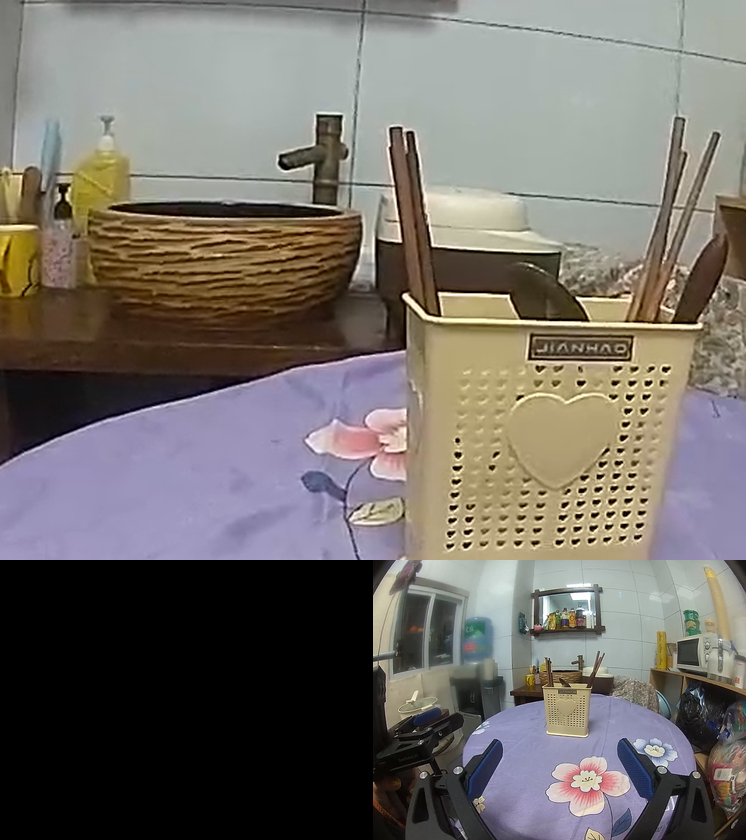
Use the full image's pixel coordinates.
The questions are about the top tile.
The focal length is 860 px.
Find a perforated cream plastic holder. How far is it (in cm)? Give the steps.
Position in the image: (528, 454)
Edge pixels: (409, 452), (670, 457)
Apparent size = √((670 − 409)² + (457 − 452)²) = 261 px
Real size ≈ 13.4 cm
Depth = focal length × real size ÷ apparent size = 860 × 13.4 ÷ 261 = 44.2 cm
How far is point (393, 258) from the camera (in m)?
1.03
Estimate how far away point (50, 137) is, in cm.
129.7
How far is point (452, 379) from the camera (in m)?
0.40
